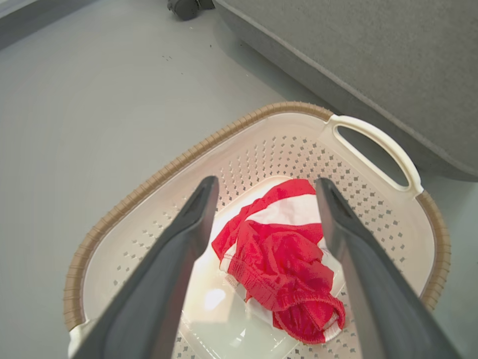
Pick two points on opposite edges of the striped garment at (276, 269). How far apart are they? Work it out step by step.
True size: about 16.3 cm
Edges: (258, 198), (293, 337)
Size in pixels = sqrt((293 - 258)^2 + (337 - 198)^2) = 143 px
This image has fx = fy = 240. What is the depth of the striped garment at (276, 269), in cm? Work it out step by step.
Distance from the camera = focal length * true size / size in pixels = 240 * 16.3 / 143 = 27.4 cm
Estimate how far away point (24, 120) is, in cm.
39.7
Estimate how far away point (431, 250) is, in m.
0.22
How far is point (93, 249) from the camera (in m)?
0.19
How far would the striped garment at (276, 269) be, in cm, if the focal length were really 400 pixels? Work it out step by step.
Distance from the camera = focal length * true size / size in pixels = 400 * 16.3 / 143 = 45.6 cm
